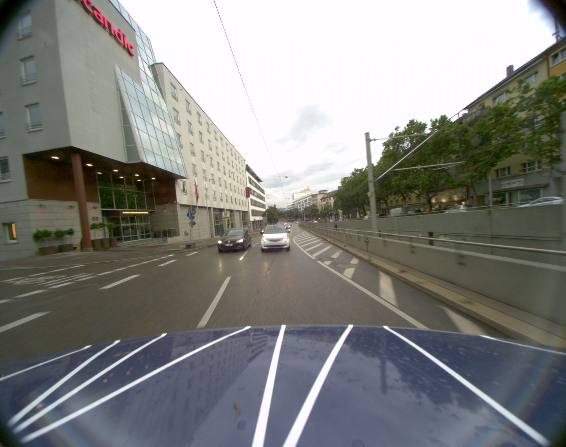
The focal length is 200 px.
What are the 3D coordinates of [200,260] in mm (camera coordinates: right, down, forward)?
(-4309, 1773, 10212)

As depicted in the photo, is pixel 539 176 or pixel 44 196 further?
pixel 539 176

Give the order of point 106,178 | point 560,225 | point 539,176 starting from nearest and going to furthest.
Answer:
point 560,225 < point 106,178 < point 539,176

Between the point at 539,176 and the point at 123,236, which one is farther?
the point at 539,176

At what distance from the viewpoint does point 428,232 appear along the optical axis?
16.9m

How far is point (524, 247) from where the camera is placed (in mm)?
9893

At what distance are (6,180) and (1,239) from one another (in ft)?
12.9

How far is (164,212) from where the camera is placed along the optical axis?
73.2 ft

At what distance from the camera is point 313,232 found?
28.1m

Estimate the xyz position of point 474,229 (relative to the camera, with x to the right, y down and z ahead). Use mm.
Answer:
(12039, 232, 12568)

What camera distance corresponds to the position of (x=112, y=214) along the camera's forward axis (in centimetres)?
1802

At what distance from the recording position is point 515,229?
10228 millimetres

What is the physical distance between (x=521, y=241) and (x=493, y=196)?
32.0 m

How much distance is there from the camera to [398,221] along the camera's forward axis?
21692 mm

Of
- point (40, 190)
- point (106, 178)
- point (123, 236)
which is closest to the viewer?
point (40, 190)

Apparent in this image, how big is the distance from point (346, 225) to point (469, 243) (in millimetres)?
31311

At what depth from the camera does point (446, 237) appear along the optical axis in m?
15.0

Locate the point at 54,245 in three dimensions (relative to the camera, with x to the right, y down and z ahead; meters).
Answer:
(-15.72, 1.33, 13.63)

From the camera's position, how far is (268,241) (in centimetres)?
1113

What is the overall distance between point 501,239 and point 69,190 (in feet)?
92.9

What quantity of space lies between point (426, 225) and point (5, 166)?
3146cm

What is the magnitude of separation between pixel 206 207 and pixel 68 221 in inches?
673

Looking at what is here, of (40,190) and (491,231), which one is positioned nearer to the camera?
(491,231)
